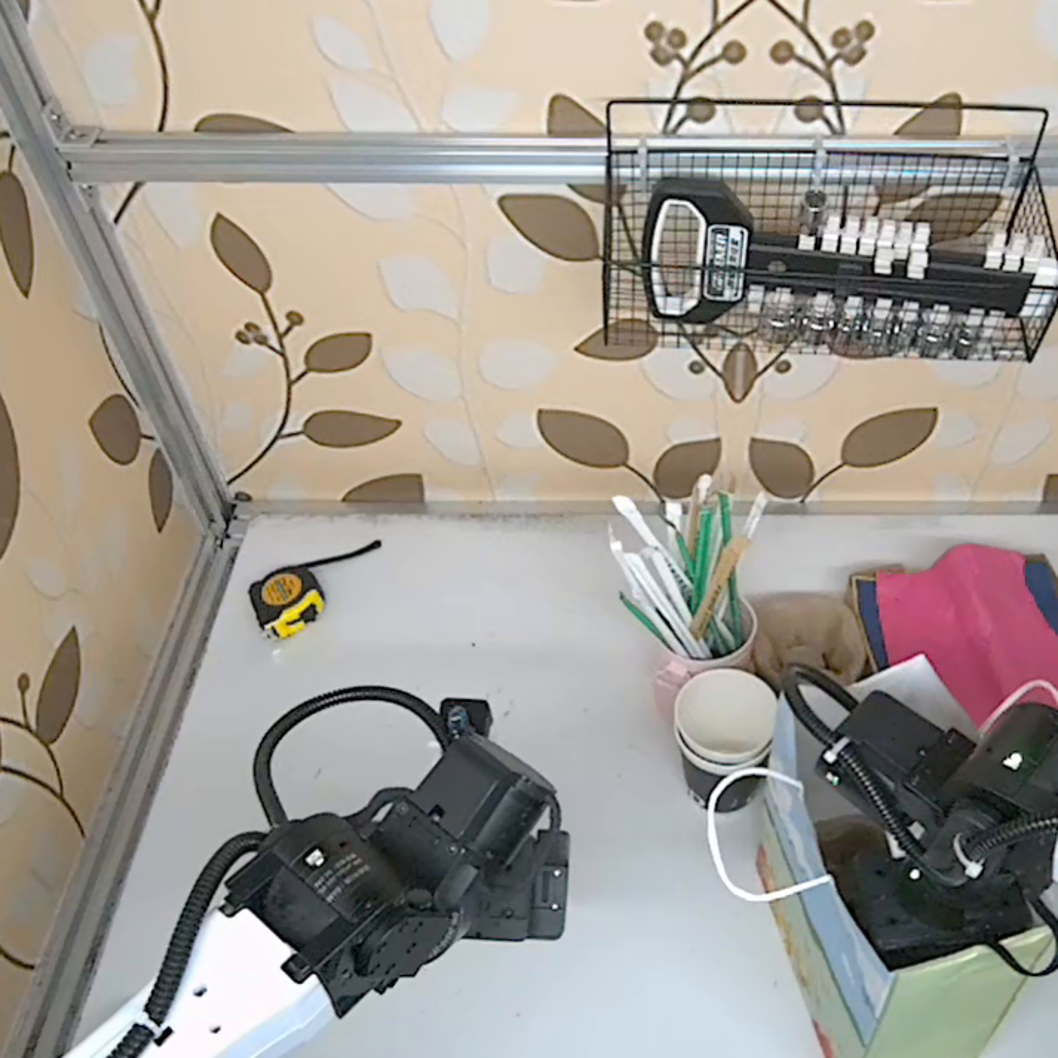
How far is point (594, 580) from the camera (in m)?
0.919
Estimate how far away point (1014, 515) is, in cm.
123.8
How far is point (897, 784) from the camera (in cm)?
60.4
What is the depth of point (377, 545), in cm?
120.1
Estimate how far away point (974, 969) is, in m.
0.654
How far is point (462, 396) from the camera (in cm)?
114.5
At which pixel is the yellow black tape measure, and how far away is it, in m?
(288, 601), 1.110 m
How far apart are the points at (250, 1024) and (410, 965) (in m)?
0.085
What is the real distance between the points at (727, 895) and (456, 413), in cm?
69.4
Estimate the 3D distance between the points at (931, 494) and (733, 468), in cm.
22.9
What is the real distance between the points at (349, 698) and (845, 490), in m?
0.707
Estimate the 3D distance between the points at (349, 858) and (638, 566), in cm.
43.5
